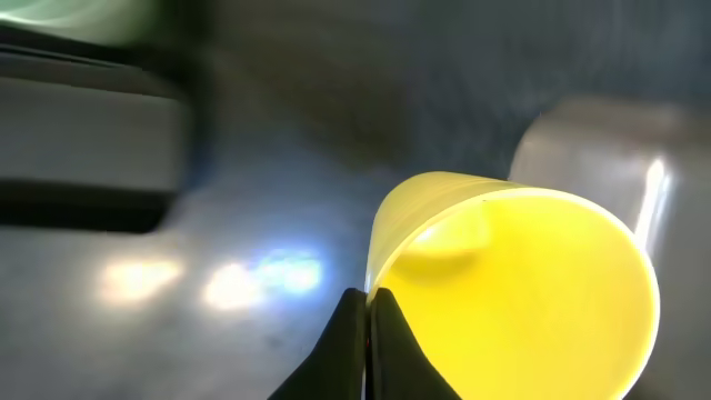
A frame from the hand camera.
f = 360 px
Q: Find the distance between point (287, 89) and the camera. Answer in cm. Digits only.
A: 23.3
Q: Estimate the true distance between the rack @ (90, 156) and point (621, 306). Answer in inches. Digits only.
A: 10.3
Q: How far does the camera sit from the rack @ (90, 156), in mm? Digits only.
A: 210
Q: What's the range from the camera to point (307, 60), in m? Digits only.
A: 0.234
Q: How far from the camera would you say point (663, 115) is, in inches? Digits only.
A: 13.1
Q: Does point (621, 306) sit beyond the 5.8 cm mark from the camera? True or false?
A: true
